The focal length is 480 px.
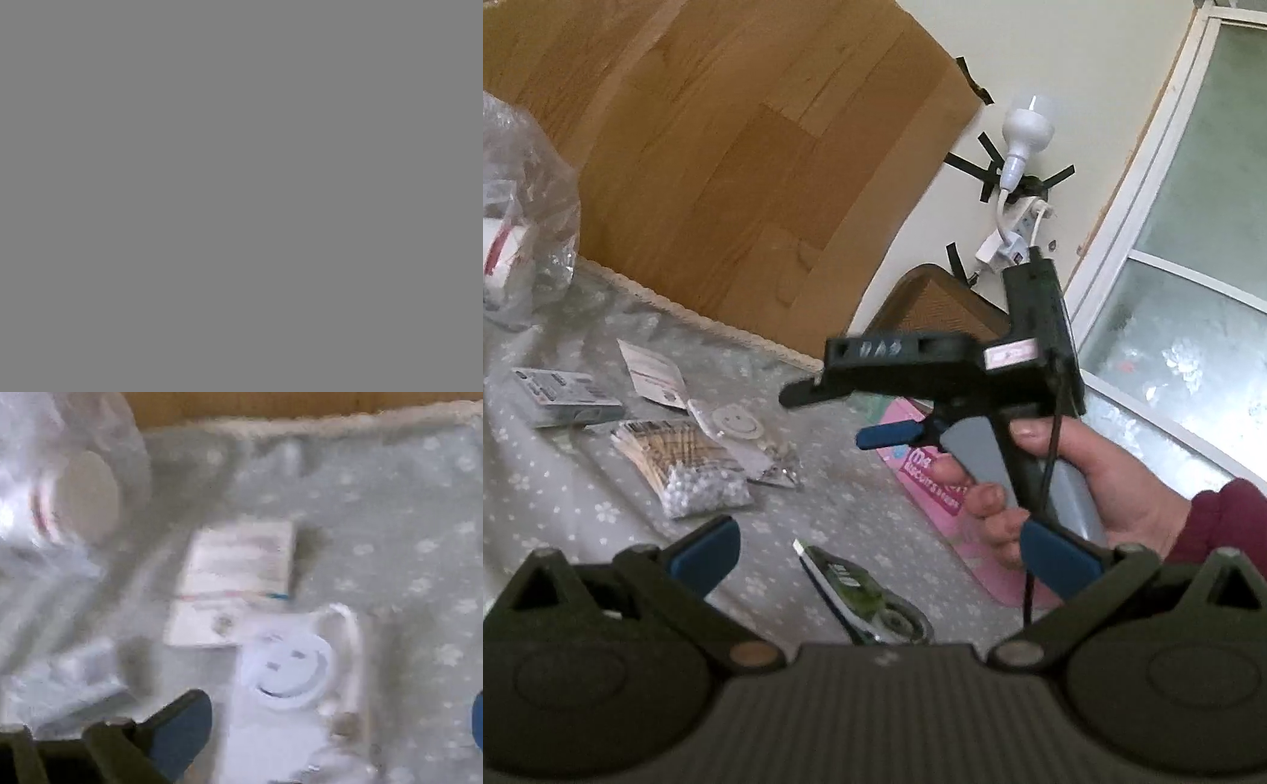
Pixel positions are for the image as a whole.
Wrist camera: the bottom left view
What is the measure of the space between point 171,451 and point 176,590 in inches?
6.04

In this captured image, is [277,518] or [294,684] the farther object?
[277,518]

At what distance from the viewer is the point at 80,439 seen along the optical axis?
37.6 cm

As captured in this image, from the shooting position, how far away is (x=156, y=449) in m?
0.410

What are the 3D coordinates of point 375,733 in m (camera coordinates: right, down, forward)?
(0.056, 0.064, 0.197)

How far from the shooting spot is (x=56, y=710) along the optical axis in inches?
9.89

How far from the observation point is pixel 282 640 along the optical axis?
0.808 ft

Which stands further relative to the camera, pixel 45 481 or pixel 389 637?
pixel 45 481

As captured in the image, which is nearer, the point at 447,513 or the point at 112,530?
the point at 447,513

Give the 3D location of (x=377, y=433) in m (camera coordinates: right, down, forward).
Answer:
(0.100, -0.117, 0.342)

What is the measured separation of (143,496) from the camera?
38.5 cm

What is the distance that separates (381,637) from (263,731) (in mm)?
76

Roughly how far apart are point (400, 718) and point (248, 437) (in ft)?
0.871

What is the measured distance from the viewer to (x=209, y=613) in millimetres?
278

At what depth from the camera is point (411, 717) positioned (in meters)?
0.196

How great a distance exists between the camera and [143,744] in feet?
0.314

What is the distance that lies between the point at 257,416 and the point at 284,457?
42mm
